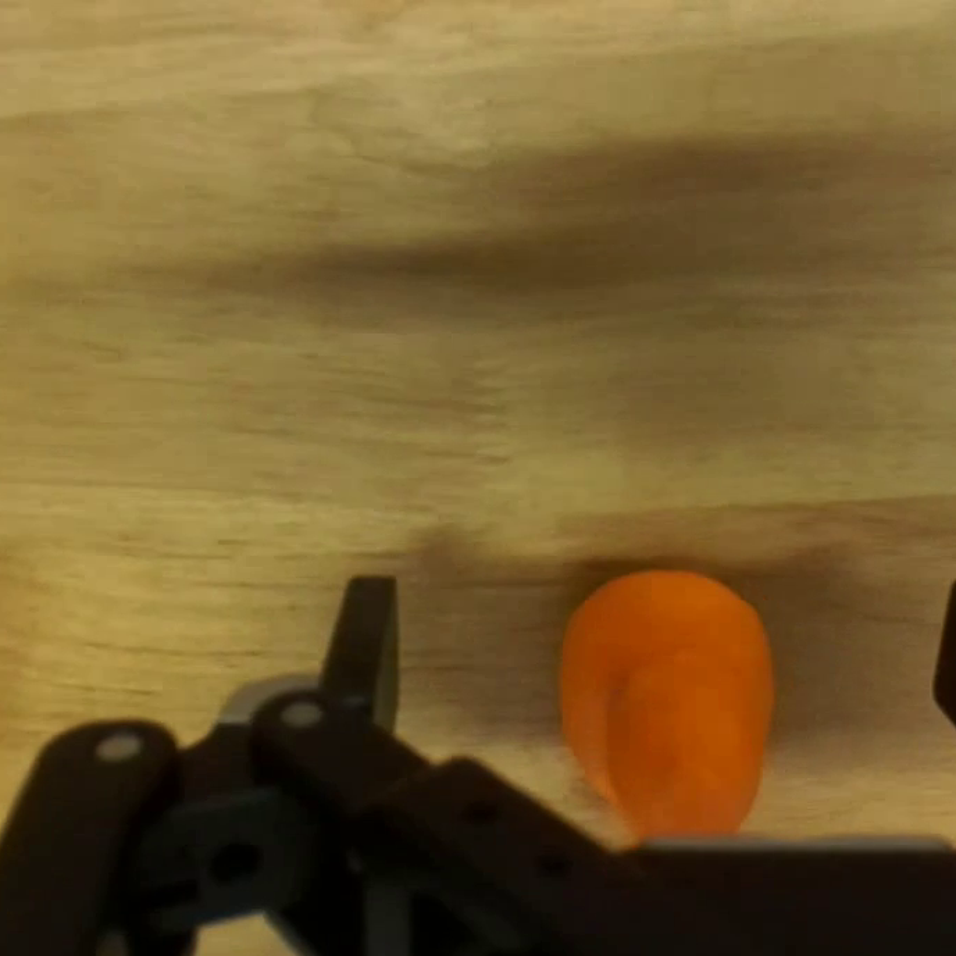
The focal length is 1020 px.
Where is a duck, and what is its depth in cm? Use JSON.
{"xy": [673, 721], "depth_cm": 15.0}
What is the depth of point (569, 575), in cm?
18.9
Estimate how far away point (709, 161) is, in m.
0.17
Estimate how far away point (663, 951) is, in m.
0.07
